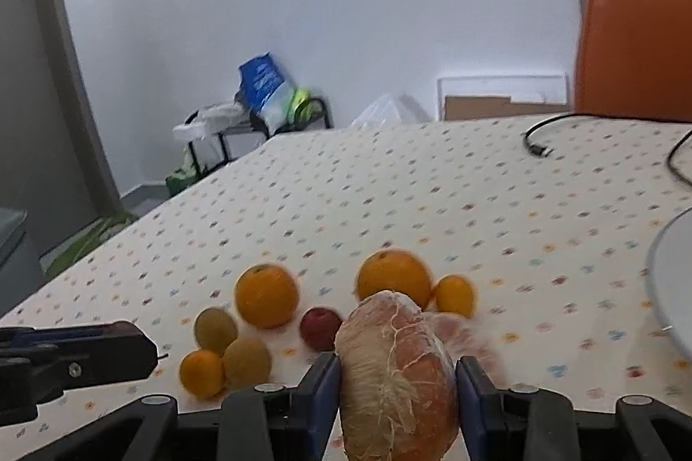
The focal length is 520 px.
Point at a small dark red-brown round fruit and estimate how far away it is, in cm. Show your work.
Location: (322, 322)
Endpoints: (312, 349), (326, 308)
Span in the image = √((326 − 312)² + (349 − 308)²) = 43 px
Real span ≈ 2.4 cm
Distance = focal length × real span ÷ span in the image = 520 × 2.4 ÷ 43 = 29.0 cm
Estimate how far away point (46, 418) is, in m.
0.247
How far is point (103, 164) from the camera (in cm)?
251.8
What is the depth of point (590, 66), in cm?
57.4
